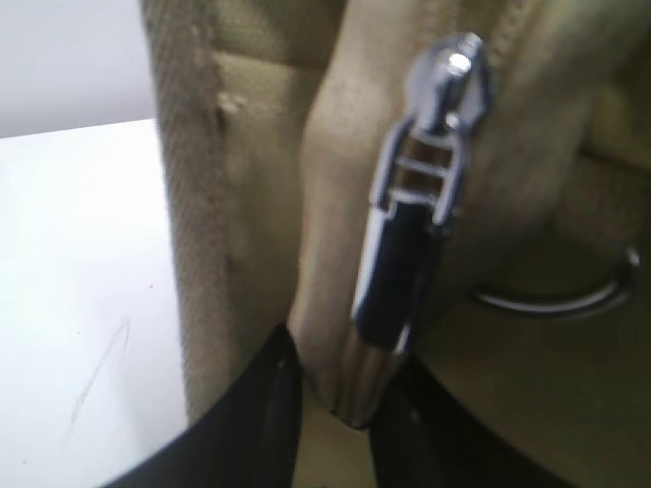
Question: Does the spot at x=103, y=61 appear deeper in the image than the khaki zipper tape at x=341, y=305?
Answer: Yes

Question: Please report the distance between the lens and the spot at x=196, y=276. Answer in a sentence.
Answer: The spot at x=196, y=276 is at a depth of 3.7 inches.

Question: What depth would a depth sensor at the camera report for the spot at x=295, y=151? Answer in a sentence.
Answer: In this image, the depth of the spot at x=295, y=151 is roughly 3.4 inches.

